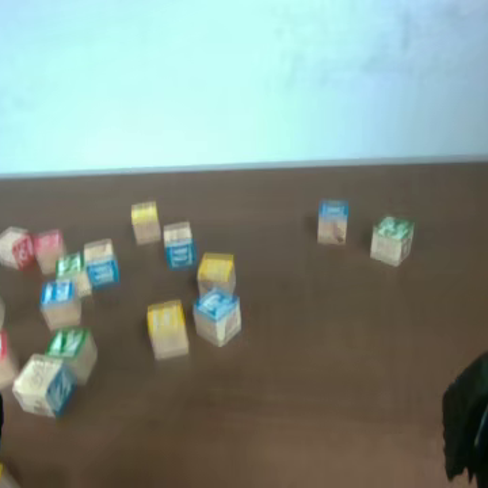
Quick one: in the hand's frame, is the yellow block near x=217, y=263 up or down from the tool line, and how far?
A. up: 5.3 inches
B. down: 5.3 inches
B
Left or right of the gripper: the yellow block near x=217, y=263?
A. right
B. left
A
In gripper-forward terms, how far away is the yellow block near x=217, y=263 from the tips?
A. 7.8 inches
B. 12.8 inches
B
